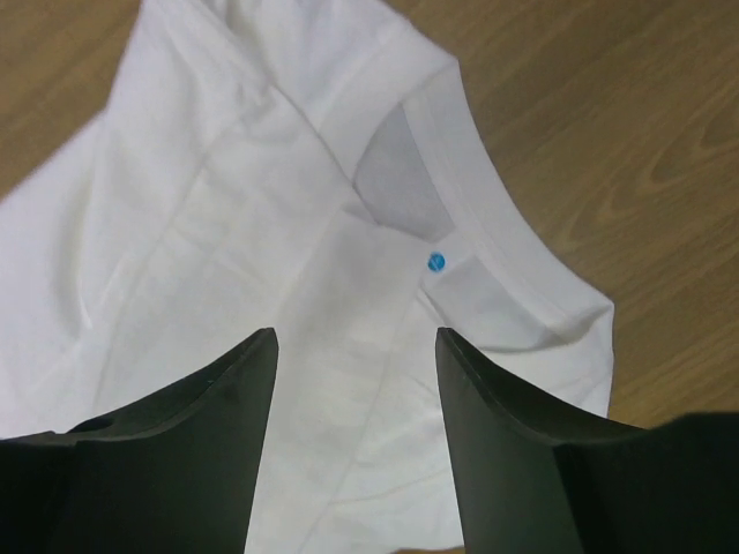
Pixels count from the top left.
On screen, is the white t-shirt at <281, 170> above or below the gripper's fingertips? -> above
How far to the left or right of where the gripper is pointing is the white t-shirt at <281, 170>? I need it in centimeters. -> left by 3.5 centimeters
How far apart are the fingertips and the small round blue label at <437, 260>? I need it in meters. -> 0.084 meters
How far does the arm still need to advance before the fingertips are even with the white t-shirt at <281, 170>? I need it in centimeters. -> 9.0 centimeters
